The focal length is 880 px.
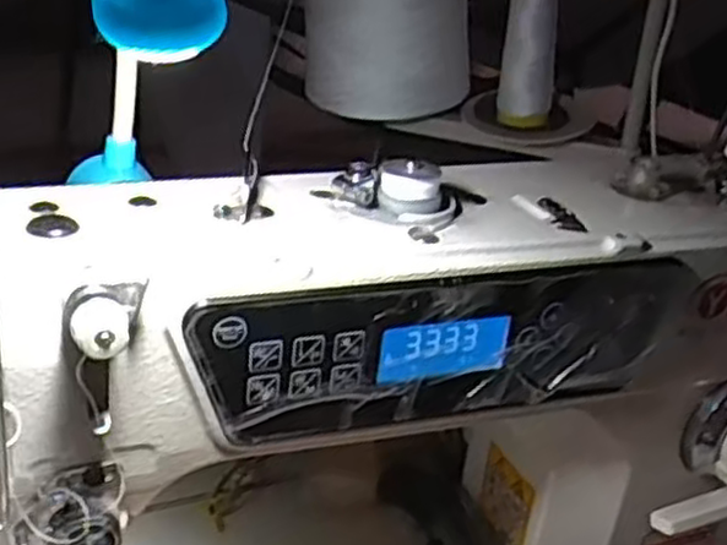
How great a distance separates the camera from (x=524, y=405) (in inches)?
14.53

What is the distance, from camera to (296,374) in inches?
12.61

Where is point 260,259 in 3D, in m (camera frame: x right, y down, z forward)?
(-0.036, -0.005, 0.307)

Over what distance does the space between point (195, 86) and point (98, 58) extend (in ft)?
1.957

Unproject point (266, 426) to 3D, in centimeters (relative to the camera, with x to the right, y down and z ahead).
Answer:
(-3.6, 5.7, 32.6)

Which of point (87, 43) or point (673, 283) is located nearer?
point (673, 283)

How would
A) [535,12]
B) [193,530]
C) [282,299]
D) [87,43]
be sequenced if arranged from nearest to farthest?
[282,299] < [193,530] < [535,12] < [87,43]

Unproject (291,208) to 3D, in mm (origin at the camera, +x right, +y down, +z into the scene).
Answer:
(-28, -25, 346)

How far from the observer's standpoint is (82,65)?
209.7cm

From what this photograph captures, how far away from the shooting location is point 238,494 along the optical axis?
503 mm

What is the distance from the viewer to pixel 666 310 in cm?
38.1

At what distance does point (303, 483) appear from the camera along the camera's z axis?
502 mm

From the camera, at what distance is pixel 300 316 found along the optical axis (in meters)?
0.312

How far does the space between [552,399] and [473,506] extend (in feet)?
0.504

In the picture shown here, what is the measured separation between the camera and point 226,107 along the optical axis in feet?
5.287

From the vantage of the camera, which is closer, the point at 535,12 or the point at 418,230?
the point at 418,230

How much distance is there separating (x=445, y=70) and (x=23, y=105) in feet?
5.455

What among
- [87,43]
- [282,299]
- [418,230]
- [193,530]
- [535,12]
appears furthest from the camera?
[87,43]

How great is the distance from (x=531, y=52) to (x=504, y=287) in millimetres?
452

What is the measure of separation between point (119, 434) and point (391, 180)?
14.1 cm

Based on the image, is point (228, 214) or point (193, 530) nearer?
point (228, 214)

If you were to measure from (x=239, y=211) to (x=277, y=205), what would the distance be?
0.023 m

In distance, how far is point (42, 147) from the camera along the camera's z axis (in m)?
2.201
